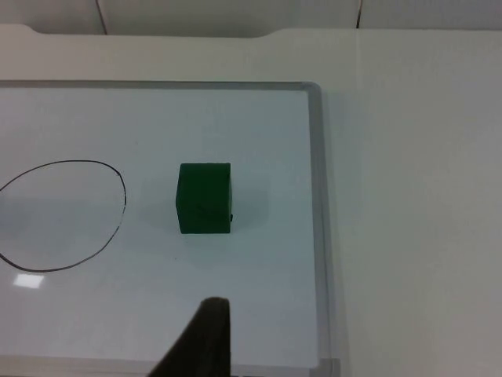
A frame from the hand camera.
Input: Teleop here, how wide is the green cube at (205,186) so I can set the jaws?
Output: Somewhere near 50 millimetres.
